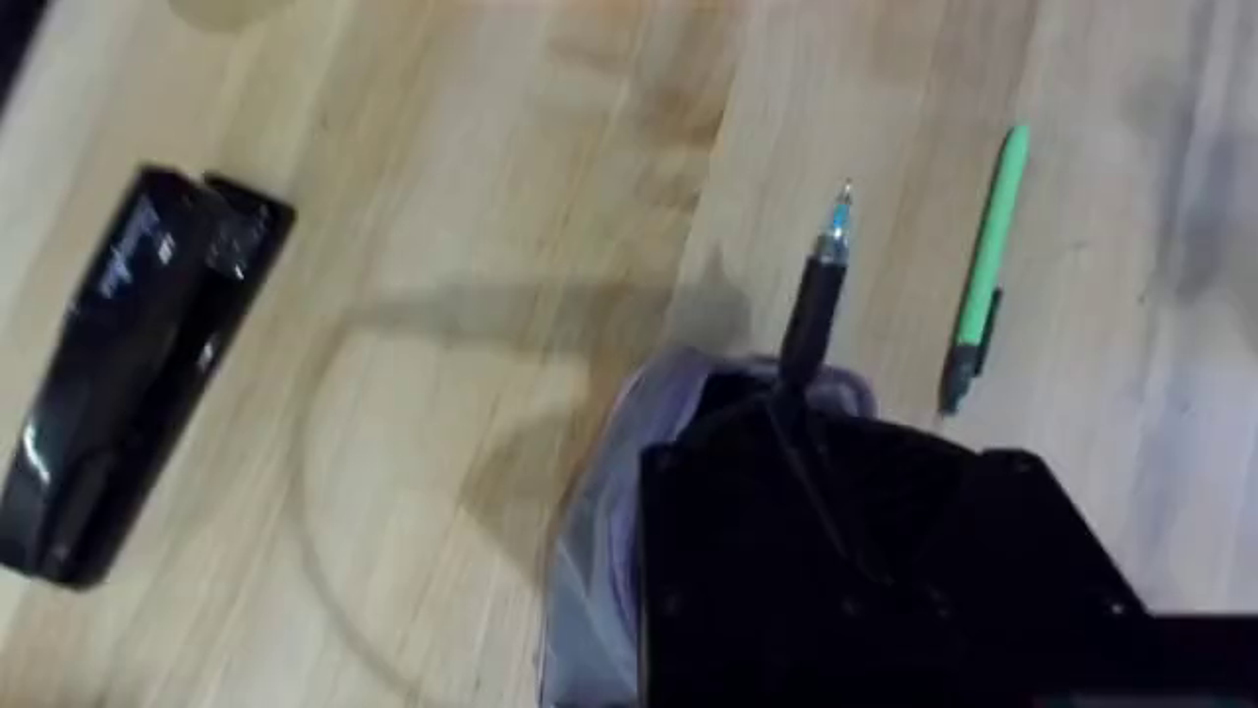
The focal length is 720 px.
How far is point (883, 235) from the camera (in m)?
0.339
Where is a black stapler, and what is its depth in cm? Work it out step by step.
Pixel: (128, 374)
Endpoints: (59, 342), (194, 410)
Size in the image = sqrt((194 - 59)^2 + (410 - 342)^2) = 151 px
Actual size ≈ 6.1 cm
Depth = focal length * actual size / size in the image = 720 * 6.1 / 151 = 29.1 cm
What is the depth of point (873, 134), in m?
0.346
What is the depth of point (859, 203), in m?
0.341
